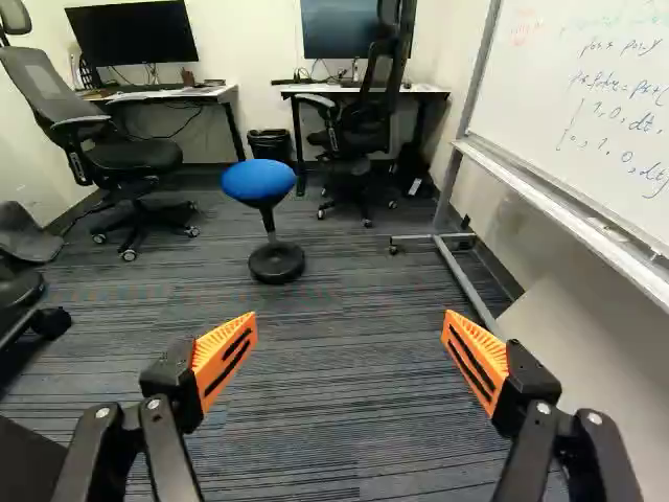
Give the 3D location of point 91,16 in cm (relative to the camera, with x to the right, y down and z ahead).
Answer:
(-173.3, -169.3, 158.8)

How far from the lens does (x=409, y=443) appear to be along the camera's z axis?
839 millimetres

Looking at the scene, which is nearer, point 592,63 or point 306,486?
point 592,63

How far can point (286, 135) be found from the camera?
2285 millimetres

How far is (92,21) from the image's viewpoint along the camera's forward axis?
1608 millimetres

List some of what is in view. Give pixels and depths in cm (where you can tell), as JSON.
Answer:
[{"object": "black waste bin", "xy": [271, 145], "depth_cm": 222.9}, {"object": "blue-topped round stool", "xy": [257, 180], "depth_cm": 104.4}, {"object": "black mesh chair", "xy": [133, 158]}]

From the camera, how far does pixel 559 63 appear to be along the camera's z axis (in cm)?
67.8

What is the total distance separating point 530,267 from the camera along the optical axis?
1.179 m

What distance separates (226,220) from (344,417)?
5.293ft

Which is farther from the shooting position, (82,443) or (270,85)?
(270,85)

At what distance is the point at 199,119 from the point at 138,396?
230.8 centimetres

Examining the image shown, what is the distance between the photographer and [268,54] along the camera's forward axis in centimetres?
196.4

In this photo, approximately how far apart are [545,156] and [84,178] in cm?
200.3

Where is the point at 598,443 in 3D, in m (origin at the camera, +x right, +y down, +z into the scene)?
(0.094, 0.067, 0.087)

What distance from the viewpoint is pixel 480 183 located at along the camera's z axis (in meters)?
1.539

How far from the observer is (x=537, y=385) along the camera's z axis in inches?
4.46

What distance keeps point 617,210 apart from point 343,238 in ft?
4.362

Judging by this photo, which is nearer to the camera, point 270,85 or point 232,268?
point 232,268
